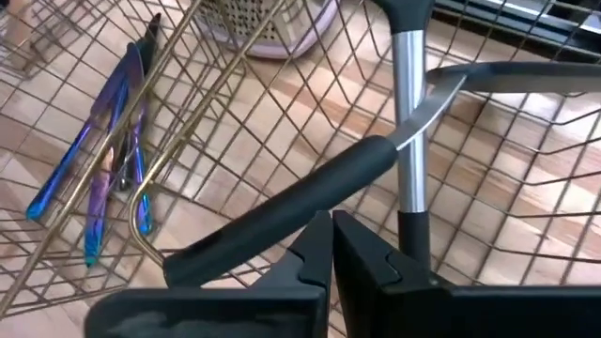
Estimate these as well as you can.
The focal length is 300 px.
To fit around the dark handle at 197,264, the fingers should spread 0.6 inches.
Lengthwise, the dark handle at 197,264 comes in at around 4.2 inches.
